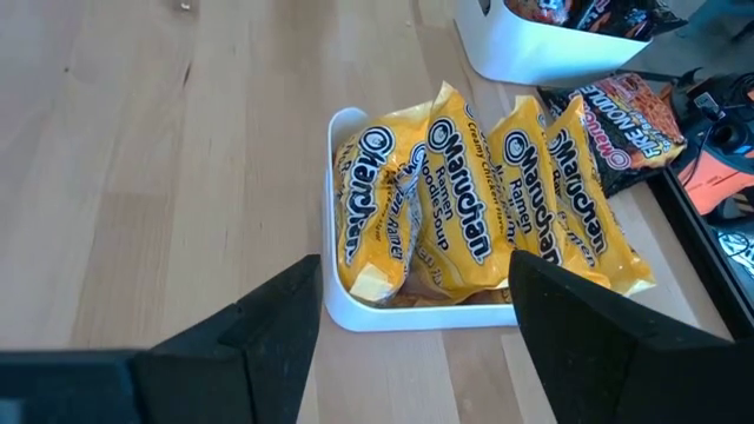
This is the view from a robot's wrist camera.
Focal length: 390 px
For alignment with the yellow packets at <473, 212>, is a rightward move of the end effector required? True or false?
True
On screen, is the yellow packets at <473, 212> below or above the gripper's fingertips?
Above
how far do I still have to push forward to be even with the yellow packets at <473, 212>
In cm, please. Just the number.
11.1
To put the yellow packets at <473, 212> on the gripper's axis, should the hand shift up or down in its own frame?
down
